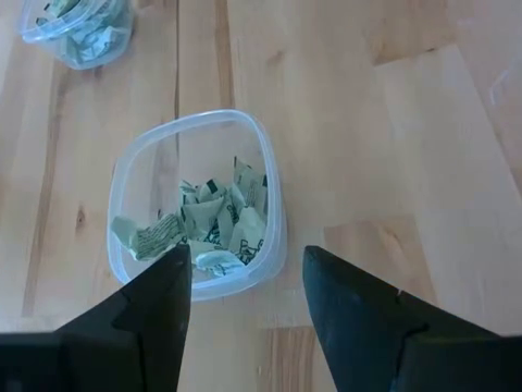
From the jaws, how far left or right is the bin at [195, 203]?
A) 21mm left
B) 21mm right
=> A
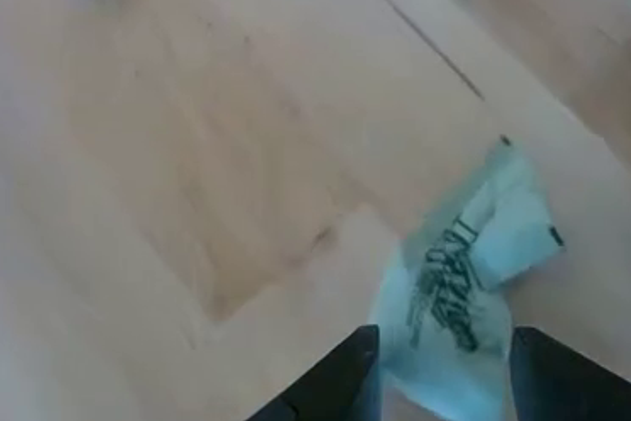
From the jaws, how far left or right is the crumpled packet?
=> 2mm right.
